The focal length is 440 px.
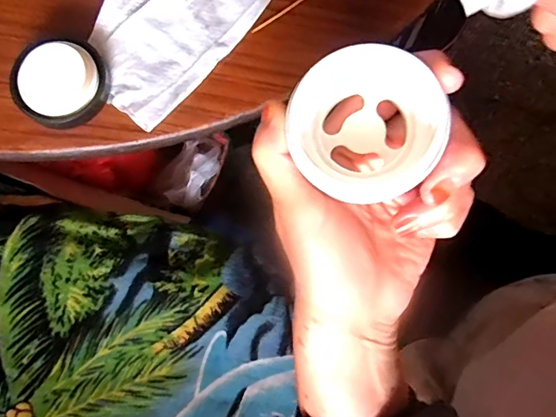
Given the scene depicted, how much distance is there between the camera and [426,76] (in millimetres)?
182

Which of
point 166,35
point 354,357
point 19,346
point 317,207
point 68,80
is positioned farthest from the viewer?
point 19,346

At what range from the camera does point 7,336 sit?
0.516 meters

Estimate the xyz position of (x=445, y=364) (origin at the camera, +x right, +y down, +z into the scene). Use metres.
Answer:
(0.149, 0.139, 0.418)

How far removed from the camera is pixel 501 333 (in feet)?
1.382

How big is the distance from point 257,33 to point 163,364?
405mm

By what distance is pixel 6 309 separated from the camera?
1.709 ft

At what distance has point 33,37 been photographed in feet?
1.028

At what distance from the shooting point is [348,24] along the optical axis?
34.1 centimetres

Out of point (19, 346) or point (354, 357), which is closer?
point (354, 357)

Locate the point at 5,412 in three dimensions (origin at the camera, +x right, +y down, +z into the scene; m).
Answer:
(-0.319, 0.238, 0.501)

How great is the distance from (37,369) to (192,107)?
0.400 meters

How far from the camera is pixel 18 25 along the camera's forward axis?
0.314 m

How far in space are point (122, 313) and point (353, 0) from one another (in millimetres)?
429

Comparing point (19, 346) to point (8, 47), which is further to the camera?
point (19, 346)

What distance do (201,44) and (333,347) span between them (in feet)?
0.754

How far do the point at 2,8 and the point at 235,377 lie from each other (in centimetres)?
45.5

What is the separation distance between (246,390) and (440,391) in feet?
0.799

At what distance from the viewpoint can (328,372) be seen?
0.784 ft

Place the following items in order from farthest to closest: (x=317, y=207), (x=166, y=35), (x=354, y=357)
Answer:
(x=166, y=35), (x=354, y=357), (x=317, y=207)

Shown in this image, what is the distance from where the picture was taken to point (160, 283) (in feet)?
1.802

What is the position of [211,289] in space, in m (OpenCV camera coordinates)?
(-0.085, 0.102, 0.561)

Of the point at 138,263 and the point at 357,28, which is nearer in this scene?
the point at 357,28
